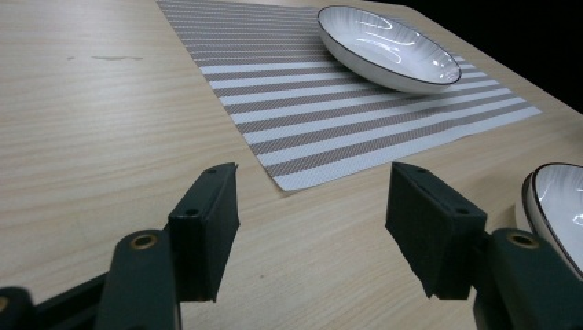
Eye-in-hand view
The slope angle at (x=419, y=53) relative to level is 45 deg.
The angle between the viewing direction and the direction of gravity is 46 deg.
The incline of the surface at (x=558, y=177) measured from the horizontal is 60 deg.
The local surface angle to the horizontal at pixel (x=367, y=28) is 39 deg.
